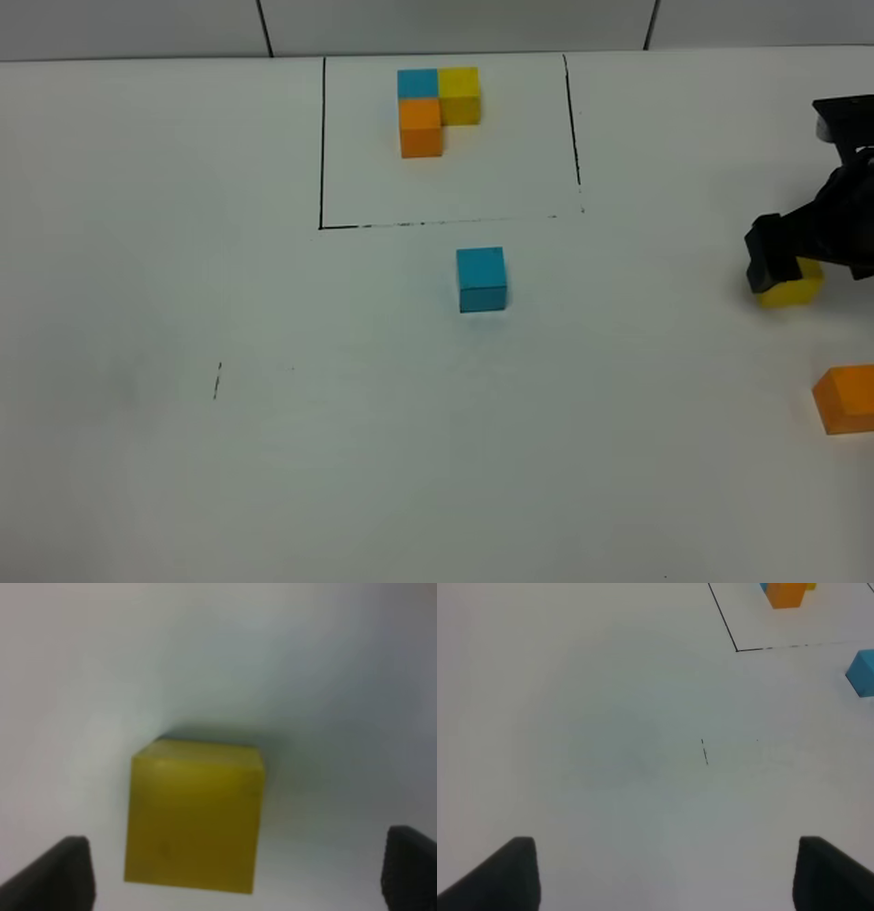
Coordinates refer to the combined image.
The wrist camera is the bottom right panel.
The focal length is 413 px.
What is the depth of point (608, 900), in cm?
34.5
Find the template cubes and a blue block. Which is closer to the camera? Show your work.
Template cubes: pixel (787, 593), depth ≈ 57.4 cm
Blue block: pixel (864, 672), depth ≈ 48.0 cm
Depths: 48.0 < 57.4
Closer to the camera: blue block
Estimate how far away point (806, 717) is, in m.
0.473
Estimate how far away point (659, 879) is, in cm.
35.7
